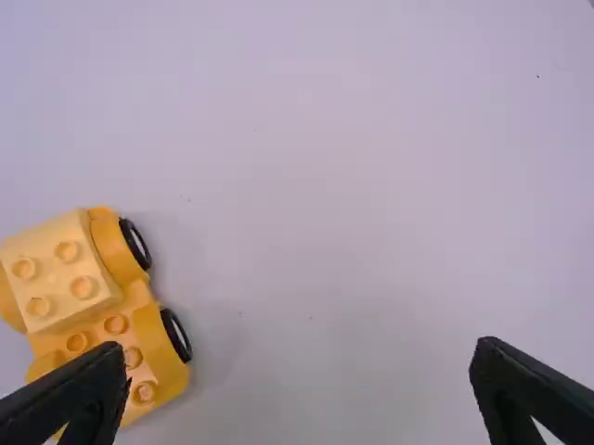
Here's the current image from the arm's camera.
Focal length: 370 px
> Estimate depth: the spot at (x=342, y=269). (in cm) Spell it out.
twenty centimetres
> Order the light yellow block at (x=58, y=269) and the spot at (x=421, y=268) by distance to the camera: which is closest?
the light yellow block at (x=58, y=269)
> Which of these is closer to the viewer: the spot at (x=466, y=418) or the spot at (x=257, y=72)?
the spot at (x=466, y=418)
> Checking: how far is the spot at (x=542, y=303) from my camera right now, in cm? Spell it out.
twenty-one centimetres
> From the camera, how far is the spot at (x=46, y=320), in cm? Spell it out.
fourteen centimetres
